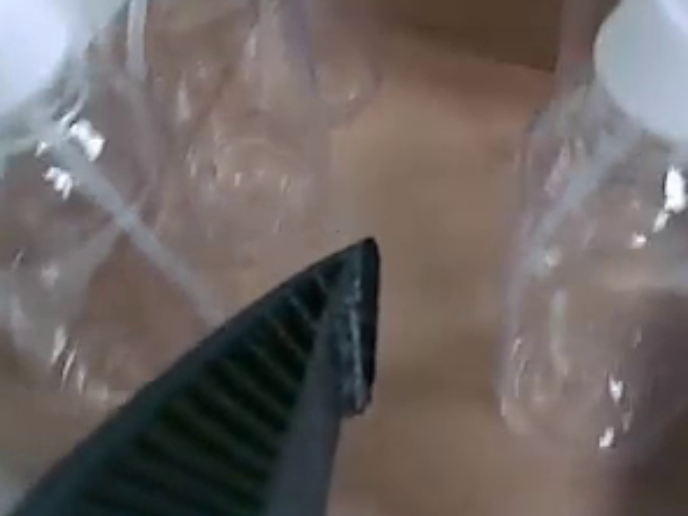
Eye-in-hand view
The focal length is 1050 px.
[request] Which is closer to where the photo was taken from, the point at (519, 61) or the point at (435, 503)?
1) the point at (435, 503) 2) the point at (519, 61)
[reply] 1)
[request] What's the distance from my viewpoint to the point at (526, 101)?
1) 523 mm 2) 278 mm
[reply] 2)
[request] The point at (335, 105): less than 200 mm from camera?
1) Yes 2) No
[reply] 2)
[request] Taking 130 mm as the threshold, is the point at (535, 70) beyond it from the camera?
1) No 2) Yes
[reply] 2)
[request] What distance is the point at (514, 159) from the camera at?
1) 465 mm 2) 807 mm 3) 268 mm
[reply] 3)
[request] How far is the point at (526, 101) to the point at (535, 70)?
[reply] 10 mm.
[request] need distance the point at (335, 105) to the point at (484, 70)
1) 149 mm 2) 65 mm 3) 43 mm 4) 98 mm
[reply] 3)
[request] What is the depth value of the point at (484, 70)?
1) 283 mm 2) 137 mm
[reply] 1)
